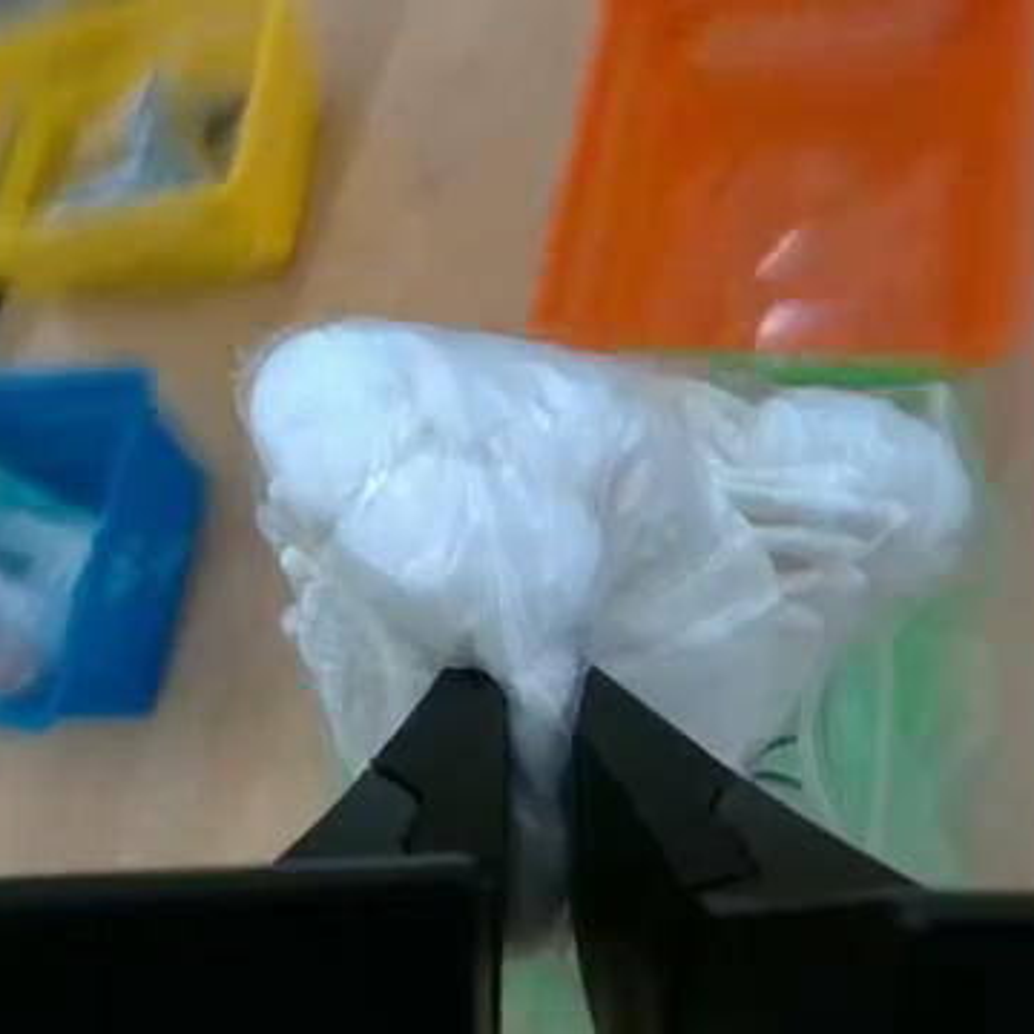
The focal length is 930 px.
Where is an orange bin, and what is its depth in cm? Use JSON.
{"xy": [794, 219], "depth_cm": 28.6}
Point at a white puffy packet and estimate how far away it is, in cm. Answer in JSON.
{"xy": [544, 512], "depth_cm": 10.4}
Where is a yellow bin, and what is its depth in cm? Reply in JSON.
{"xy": [208, 234], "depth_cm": 33.1}
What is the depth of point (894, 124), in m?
0.284
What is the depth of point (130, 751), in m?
0.309
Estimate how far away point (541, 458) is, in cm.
10.9
